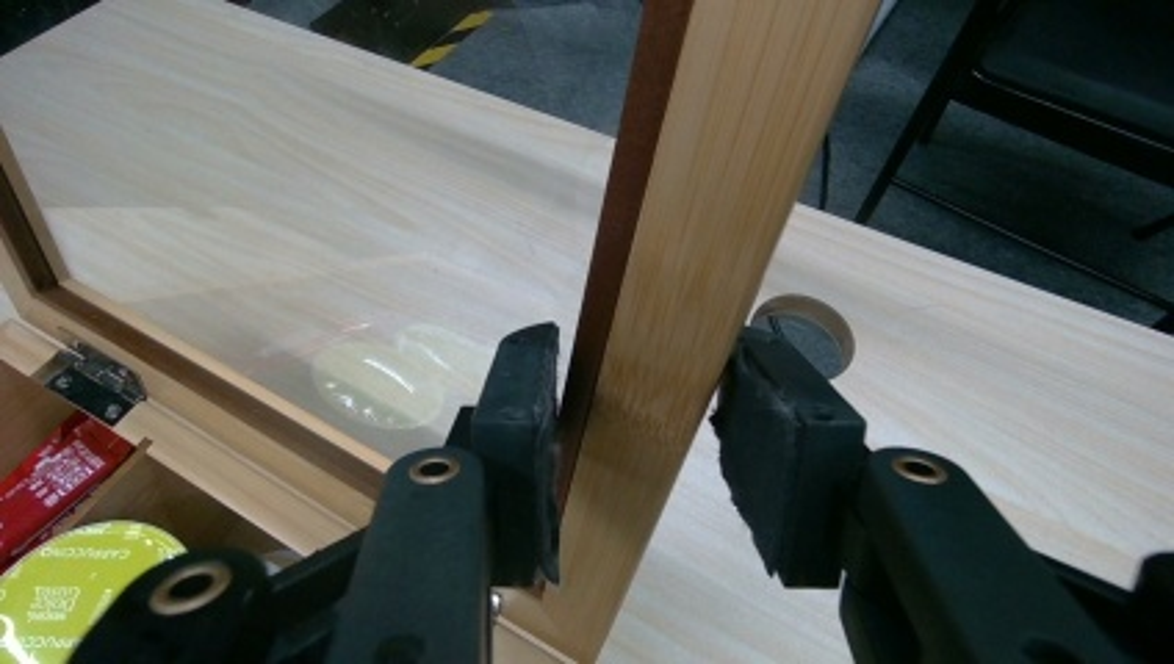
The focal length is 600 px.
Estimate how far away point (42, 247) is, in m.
0.187
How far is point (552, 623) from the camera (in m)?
0.142
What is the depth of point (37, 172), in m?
0.348
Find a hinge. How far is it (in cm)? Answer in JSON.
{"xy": [101, 385], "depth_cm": 19.4}
